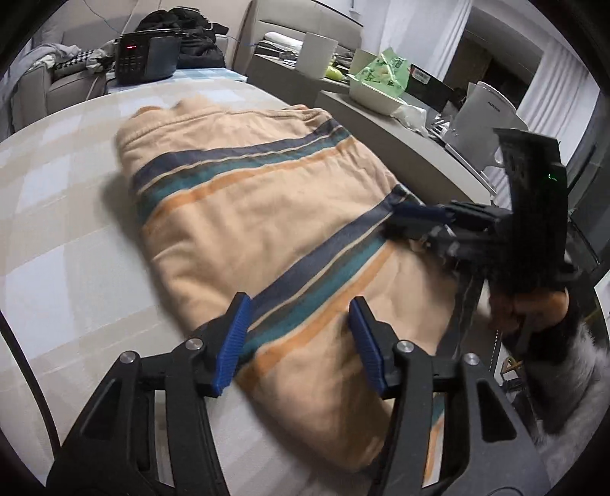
> I'm wondering how far the spot at (461, 155) is from the spot at (209, 194). Answer in cm. Round it.
67 centimeters
> distance camera the spot at (188, 151)
Answer in cm. Round it.
15 centimeters
> quick q: the spot at (209, 194) under 20 centimeters from the cam? (Y/N)
Y
> please estimate depth for the spot at (111, 187)
Answer in cm. Round it.
18 centimeters
